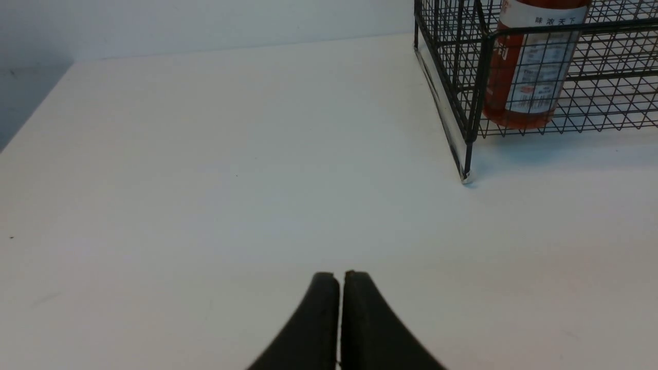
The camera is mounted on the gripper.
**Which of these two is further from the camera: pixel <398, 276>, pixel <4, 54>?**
pixel <4, 54>

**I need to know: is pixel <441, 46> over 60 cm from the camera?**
No.

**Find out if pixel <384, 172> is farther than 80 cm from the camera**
No.

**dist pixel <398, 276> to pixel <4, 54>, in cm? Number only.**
57.4

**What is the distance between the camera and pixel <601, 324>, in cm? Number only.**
27.1

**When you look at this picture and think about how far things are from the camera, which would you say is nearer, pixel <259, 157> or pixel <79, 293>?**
pixel <79, 293>

